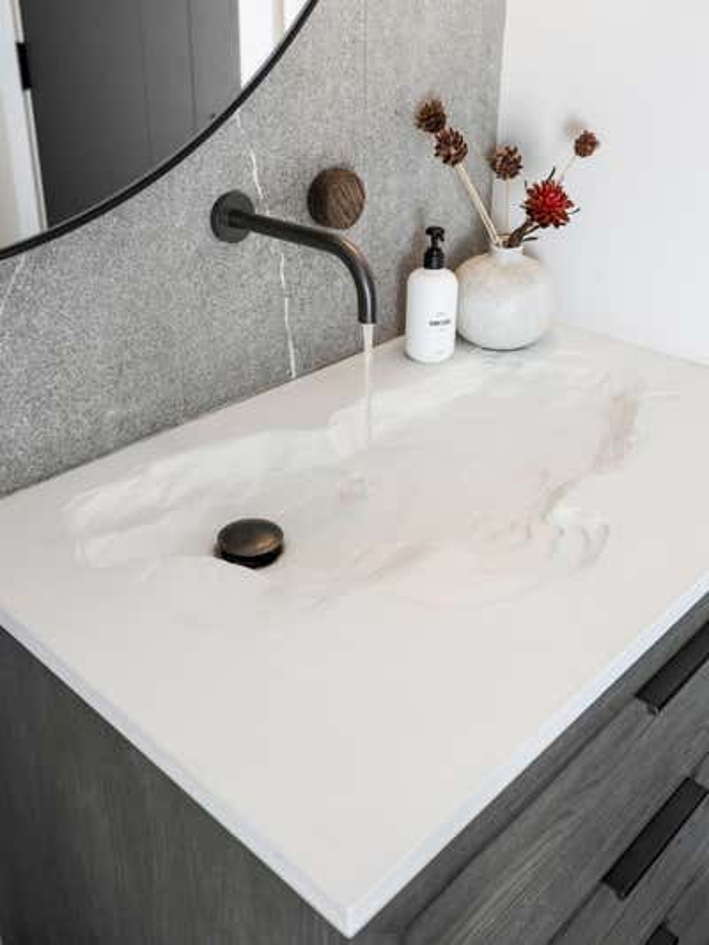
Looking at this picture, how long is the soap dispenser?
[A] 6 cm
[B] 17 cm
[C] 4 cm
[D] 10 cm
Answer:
B
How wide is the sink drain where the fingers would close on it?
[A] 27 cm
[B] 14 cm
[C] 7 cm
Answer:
C
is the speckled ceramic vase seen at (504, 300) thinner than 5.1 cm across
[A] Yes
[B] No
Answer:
B
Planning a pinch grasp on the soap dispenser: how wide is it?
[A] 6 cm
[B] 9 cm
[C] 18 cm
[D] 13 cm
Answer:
A
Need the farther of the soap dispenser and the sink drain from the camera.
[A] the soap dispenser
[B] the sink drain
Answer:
A
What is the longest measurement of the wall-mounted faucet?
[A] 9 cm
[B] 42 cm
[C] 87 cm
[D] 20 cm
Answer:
D
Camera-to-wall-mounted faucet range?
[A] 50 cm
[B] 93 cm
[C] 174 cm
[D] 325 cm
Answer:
C
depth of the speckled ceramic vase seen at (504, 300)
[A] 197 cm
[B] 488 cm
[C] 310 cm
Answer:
A
